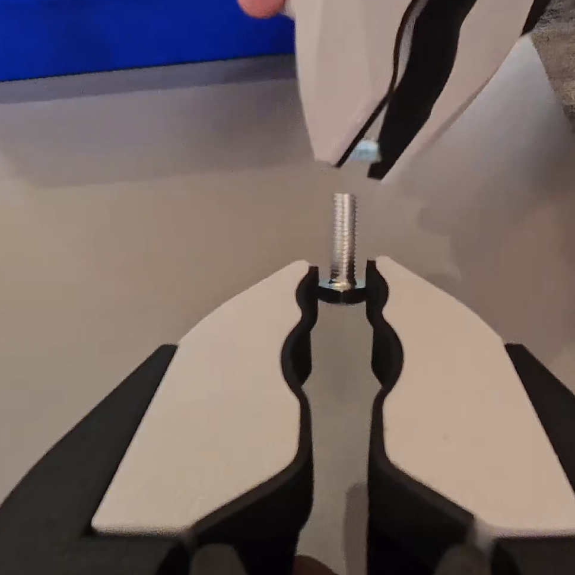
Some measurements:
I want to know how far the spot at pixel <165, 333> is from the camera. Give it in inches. Approximately 9.3 in.
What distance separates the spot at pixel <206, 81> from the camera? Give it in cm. About 34.6 cm.
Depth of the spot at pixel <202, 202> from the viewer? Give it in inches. The camera is 11.1 in from the spot at pixel <202, 202>.
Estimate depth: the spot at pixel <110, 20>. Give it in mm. I'd estimate 334 mm.
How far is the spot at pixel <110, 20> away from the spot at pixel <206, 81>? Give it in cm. Somewhere around 6.7 cm.
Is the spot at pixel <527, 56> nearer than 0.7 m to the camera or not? yes
